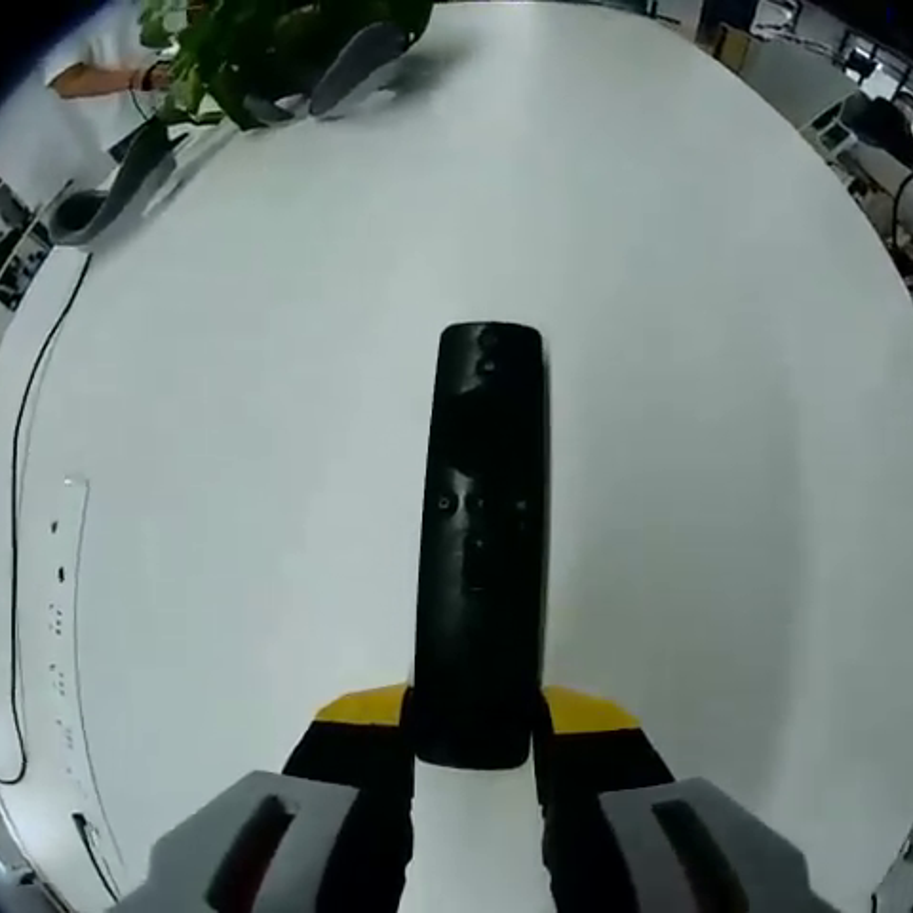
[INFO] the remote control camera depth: 113 mm
